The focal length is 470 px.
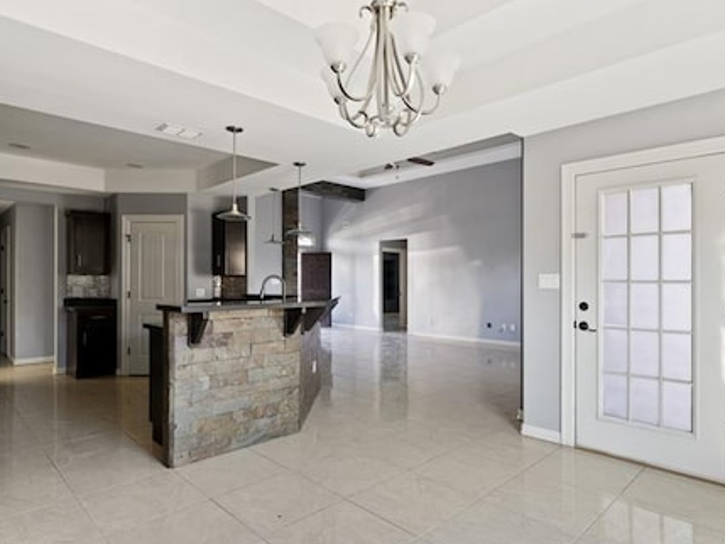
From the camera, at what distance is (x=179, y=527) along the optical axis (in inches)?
93.2

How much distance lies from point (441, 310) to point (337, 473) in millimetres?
6798

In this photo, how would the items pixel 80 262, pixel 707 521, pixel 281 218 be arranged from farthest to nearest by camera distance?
pixel 281 218 > pixel 80 262 > pixel 707 521

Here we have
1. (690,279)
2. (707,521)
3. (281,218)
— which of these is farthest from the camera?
(281,218)

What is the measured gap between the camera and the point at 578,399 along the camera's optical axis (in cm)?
345

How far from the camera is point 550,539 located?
224 centimetres

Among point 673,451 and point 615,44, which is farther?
point 673,451

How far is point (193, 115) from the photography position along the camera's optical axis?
10.9 feet

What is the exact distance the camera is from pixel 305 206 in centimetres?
1157

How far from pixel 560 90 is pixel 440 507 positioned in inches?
98.7

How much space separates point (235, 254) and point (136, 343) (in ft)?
5.82

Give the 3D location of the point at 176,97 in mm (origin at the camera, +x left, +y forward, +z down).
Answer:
(1164, 2979, -1096)

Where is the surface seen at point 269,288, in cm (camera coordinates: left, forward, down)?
(172, 878, 30)

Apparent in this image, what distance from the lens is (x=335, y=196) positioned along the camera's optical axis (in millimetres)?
10379

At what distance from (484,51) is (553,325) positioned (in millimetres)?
2030

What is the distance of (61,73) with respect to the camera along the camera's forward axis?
2603mm

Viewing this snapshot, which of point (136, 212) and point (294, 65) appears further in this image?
point (136, 212)

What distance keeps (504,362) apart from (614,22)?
533 cm

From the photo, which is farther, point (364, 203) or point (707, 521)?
point (364, 203)

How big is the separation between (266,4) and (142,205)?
483 centimetres

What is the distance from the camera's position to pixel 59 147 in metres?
5.29

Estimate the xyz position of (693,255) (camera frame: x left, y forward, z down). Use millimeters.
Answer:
(-2093, 2944, -101)

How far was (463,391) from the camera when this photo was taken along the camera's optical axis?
527 centimetres
